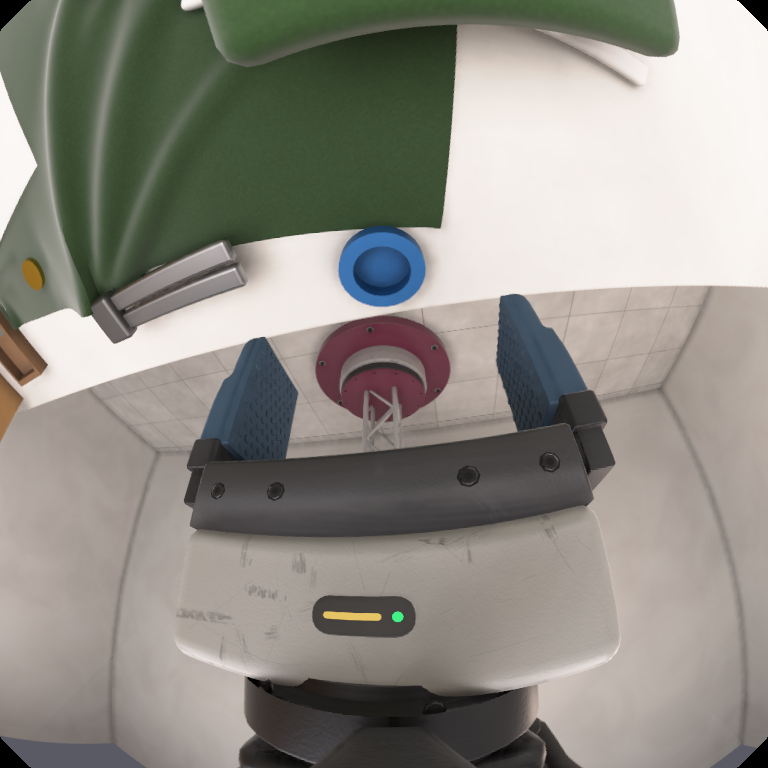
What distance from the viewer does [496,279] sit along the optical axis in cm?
20.0

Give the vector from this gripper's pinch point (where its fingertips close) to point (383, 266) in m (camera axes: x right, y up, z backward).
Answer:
(-0.001, 0.061, -0.063)

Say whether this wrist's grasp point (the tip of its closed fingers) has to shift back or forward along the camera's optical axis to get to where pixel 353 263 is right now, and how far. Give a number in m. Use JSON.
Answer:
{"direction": "forward", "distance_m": 0.050}

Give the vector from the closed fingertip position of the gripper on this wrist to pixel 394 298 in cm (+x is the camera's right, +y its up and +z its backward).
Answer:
(0.6, 4.1, -7.0)

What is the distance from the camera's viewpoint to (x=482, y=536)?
51 mm

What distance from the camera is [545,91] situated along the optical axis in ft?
0.333

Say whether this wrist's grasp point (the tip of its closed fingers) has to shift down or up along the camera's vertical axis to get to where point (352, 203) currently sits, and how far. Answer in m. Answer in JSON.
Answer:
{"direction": "up", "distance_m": 0.090}

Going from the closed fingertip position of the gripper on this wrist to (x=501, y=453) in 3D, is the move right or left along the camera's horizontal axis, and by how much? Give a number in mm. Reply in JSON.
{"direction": "right", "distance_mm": 24}

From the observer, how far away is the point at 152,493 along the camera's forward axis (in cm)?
171.7

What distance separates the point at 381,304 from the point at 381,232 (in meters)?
0.052

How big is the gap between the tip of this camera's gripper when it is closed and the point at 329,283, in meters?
0.098

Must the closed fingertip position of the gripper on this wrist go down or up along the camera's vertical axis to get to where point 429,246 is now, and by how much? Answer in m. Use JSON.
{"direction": "up", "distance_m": 0.072}

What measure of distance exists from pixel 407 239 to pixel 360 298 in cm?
5.1

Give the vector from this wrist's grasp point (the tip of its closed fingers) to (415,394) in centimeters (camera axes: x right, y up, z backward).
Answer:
(12.0, -5.5, -107.4)

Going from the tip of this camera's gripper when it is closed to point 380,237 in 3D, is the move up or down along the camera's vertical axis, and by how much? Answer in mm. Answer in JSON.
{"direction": "up", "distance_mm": 69}

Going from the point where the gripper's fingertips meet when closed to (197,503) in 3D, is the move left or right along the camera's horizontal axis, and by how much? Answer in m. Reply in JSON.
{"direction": "left", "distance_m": 0.049}

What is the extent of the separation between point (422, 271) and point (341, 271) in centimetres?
5.0

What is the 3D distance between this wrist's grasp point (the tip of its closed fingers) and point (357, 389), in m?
1.054

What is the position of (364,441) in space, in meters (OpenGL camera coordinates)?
(-0.065, -0.192, -1.035)

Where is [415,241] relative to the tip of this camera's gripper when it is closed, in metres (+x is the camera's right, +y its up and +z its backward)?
(0.018, 0.072, -0.047)
